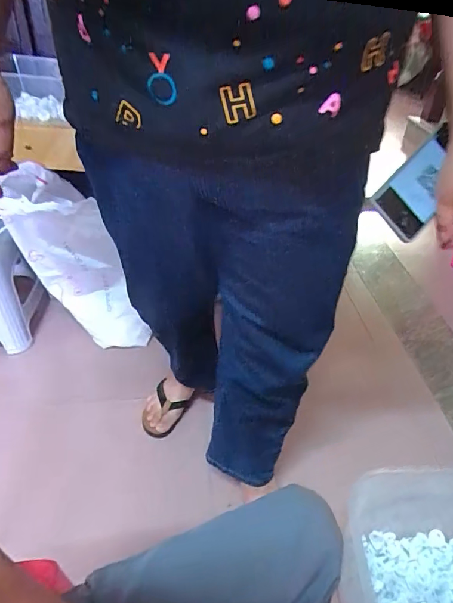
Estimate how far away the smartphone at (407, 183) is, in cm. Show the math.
Edge pixels: (447, 123), (367, 206)
Real size parallel to the image plane ≈ 14.6 cm
Size in pixels = √((447 − 367)² + (206 − 123)²) = 115 px
Focal length ≈ 410 px
Depth = focal length × real size / size in pixels = 410 × 14.6 / 115 = 52.1 cm
